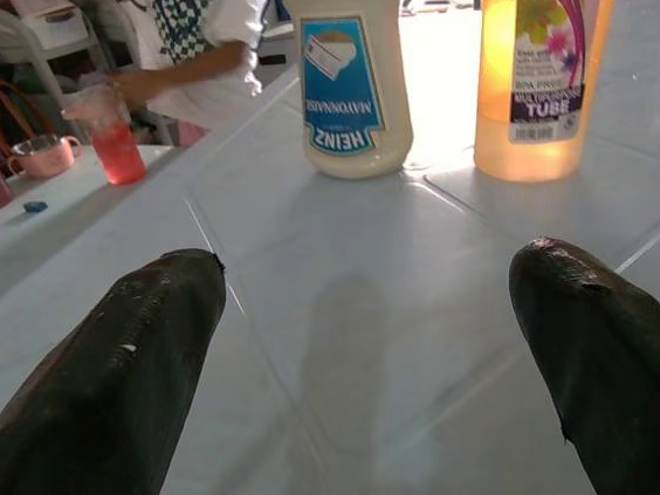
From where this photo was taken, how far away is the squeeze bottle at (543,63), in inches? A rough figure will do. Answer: 8 inches
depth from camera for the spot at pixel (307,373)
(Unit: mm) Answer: 150 millimeters
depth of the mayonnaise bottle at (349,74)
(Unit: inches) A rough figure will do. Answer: 9 inches
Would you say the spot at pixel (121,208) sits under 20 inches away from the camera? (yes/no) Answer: yes
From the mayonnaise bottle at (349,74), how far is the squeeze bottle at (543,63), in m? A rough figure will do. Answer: 0.09 meters
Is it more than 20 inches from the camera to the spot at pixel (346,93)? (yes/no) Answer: no
